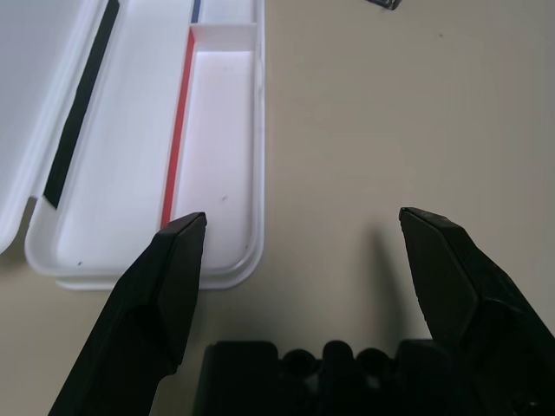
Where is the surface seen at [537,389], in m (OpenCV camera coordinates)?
(0.048, 0.033, 0.063)

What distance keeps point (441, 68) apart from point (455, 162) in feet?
0.207

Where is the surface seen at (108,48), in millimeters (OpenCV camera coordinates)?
(-95, -90, 188)

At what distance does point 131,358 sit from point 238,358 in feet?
0.095

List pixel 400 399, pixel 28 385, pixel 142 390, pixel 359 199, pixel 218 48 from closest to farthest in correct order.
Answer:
pixel 400 399
pixel 142 390
pixel 28 385
pixel 359 199
pixel 218 48

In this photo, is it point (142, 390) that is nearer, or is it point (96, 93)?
point (142, 390)

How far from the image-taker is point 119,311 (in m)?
0.074

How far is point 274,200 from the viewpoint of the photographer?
0.473 feet

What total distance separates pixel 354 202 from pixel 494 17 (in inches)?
6.52

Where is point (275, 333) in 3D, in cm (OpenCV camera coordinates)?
(-0.1, 4.4, 12.2)

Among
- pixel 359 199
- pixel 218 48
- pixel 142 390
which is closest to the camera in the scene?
pixel 142 390

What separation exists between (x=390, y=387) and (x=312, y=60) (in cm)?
16.7

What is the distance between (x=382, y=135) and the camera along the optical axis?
0.159 m

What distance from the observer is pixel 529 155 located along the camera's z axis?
0.523 feet

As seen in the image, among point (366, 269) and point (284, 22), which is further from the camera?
point (284, 22)

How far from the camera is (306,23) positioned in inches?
7.78

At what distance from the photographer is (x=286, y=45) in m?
0.188

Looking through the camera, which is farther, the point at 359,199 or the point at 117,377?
the point at 359,199

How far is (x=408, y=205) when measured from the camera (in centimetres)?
14.5

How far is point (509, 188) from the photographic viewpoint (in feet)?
0.493

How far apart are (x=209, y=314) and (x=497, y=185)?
0.134m

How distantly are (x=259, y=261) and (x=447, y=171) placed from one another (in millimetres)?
93

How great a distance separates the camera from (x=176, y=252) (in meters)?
0.095
